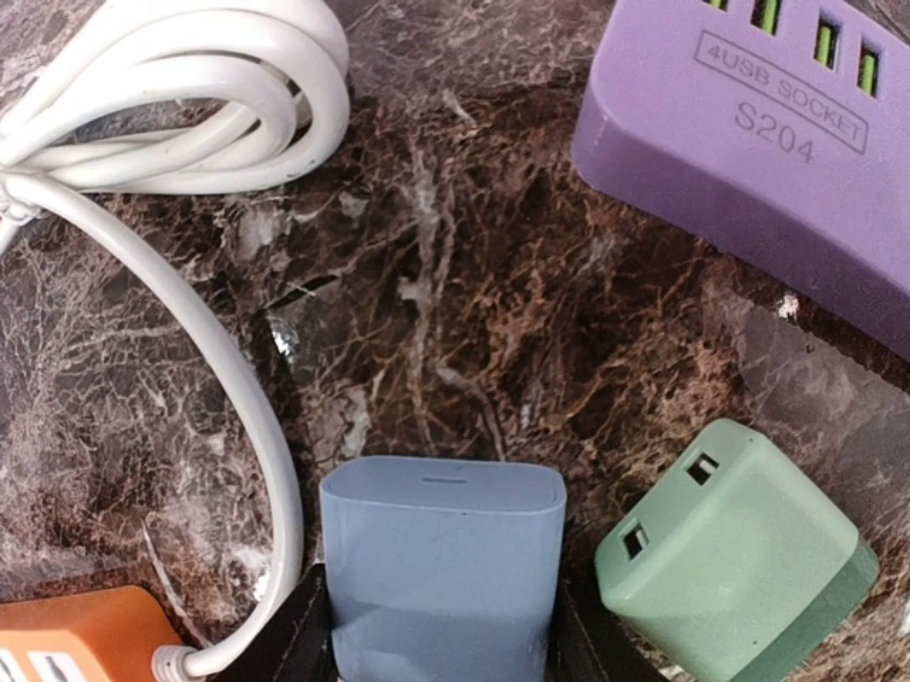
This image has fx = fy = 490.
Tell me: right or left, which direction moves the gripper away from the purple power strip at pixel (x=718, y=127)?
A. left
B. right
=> A
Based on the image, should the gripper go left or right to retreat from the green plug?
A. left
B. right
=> A
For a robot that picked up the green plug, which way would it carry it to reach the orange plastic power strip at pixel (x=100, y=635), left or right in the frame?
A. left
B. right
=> A
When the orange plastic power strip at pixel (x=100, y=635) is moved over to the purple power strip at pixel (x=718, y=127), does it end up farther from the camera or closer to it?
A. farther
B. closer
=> B
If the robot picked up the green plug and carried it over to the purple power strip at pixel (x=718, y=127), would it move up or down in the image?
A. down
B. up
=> B
